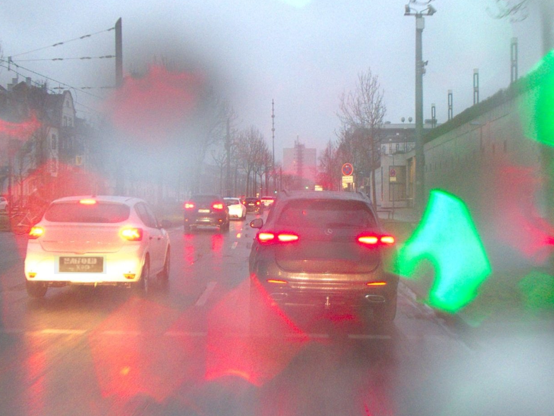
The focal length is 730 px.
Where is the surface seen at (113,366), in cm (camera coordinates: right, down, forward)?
(-224, 207, 1023)

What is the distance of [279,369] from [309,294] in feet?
2.79

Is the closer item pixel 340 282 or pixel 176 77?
pixel 340 282

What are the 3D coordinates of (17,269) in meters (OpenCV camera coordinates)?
(-3.55, 0.81, 10.31)

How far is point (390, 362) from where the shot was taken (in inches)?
316

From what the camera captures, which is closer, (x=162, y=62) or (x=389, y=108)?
(x=389, y=108)

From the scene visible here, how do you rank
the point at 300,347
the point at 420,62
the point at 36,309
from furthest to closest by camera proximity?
the point at 420,62, the point at 36,309, the point at 300,347

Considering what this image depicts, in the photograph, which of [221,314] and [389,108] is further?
[389,108]

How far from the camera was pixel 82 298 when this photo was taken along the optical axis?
10.3 meters

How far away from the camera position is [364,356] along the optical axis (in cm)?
807

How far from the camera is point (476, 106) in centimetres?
4486

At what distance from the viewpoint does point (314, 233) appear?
26.9 feet

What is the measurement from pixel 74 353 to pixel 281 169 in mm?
4165

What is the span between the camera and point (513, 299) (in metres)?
9.50

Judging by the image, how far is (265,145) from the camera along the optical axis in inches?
326

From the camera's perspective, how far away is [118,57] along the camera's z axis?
3121cm

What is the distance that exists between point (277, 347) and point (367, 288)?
118 centimetres

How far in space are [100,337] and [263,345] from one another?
3.17 m

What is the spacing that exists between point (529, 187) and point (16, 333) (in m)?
23.7

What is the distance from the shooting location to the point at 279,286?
814 cm

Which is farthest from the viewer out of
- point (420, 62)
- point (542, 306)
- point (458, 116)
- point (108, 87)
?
point (458, 116)

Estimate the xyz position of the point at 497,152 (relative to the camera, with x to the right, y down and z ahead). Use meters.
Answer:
(11.64, -2.82, 37.78)

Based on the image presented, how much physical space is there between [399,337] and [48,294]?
499cm
